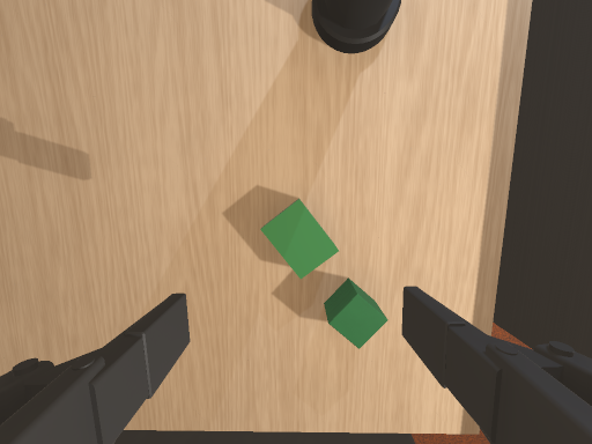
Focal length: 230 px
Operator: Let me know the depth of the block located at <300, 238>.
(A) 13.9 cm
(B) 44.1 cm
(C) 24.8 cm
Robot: (C)
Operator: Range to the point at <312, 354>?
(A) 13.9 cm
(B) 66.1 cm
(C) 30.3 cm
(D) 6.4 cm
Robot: (C)
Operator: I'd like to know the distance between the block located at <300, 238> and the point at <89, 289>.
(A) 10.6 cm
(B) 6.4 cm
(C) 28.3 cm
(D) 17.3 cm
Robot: (C)
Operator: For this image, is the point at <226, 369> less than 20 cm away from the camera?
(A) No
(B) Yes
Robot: (A)
